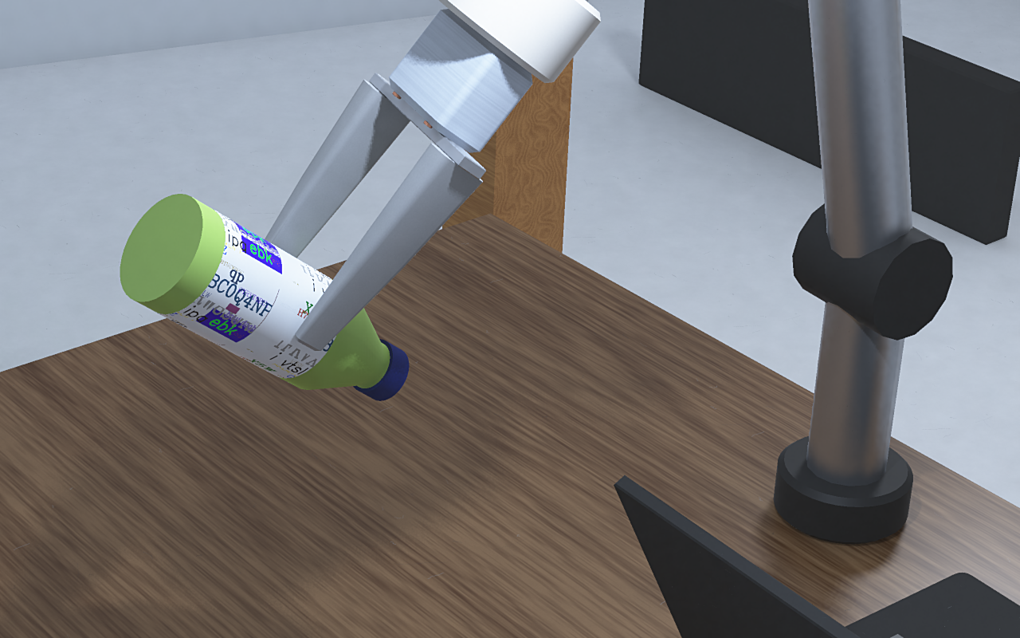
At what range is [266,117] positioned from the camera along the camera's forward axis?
414.6 cm

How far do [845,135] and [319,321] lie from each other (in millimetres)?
372

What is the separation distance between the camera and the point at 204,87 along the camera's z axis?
13.991ft

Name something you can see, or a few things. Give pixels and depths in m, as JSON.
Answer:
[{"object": "bottle", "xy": [249, 299], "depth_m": 1.051}]

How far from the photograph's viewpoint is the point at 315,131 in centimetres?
409.5

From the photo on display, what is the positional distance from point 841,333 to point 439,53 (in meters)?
0.399

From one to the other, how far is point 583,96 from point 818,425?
9.650 feet

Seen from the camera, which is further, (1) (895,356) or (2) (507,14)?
(1) (895,356)

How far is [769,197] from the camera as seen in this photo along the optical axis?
3919mm

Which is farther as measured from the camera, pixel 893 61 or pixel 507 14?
pixel 893 61

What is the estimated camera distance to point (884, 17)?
4.047ft

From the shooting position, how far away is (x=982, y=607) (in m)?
1.333

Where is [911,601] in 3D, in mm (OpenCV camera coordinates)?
(245, 172, 1335)

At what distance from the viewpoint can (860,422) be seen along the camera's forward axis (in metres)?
1.383

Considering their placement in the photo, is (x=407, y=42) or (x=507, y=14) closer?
(x=507, y=14)

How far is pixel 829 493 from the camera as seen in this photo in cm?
139.7

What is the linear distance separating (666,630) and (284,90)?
3.061m

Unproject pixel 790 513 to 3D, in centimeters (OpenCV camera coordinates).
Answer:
(18.2, 12.6, 141.6)
